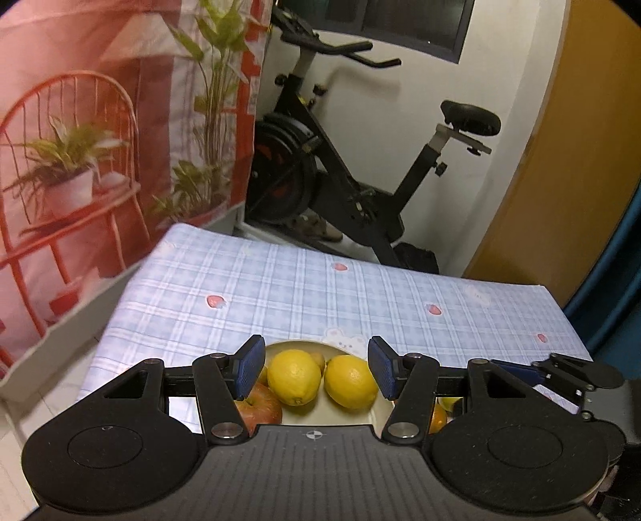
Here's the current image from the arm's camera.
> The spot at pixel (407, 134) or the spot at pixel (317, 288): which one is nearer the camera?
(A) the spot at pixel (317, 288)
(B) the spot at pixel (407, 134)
(A)
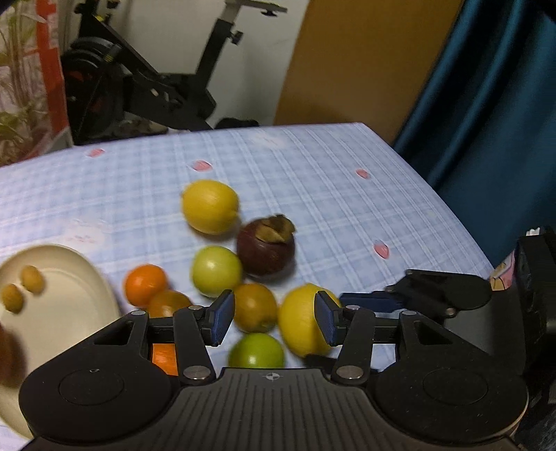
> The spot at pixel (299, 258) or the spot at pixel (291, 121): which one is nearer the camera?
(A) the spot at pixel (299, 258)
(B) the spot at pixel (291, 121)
(A)
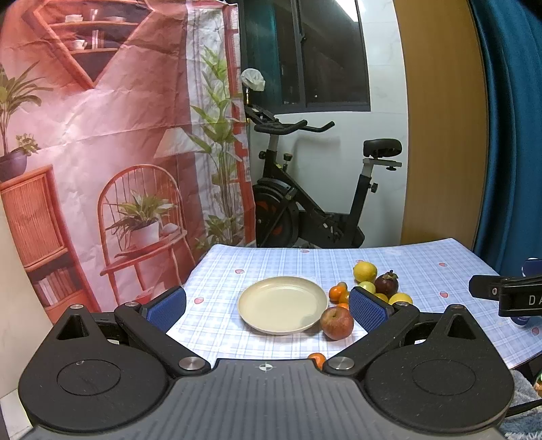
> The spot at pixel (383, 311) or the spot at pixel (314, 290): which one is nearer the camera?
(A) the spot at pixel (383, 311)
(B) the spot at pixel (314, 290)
(A)
